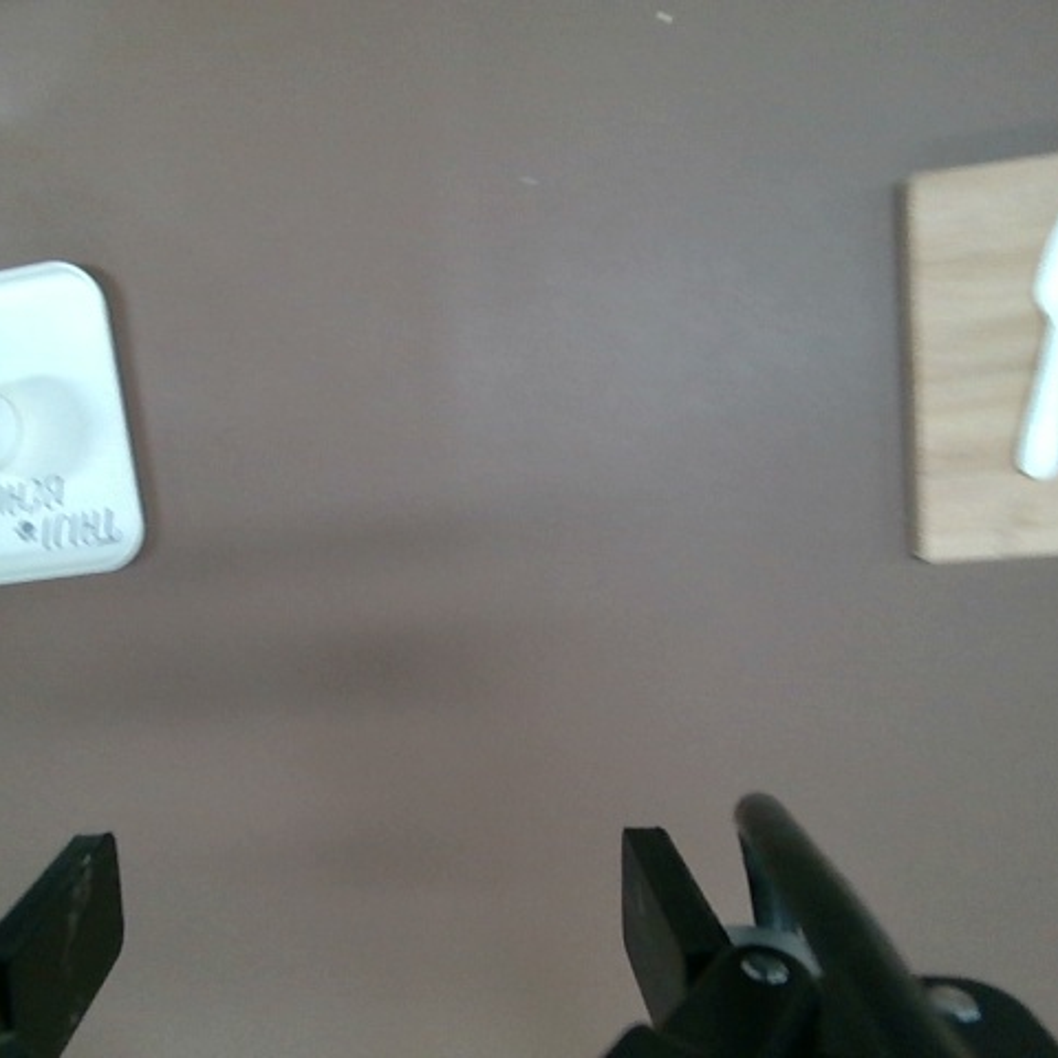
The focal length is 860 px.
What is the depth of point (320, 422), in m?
0.594
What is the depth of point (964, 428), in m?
0.530
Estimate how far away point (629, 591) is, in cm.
57.9
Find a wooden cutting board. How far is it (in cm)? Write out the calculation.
Pixel: (981, 219)
Opposite edges: (1015, 162), (1015, 556)
Apparent size = 556 − 162 = 394 px
Actual size ≈ 24.0 cm
Depth = focal length × actual size / apparent size = 860 × 24.0 / 394 = 52.4 cm
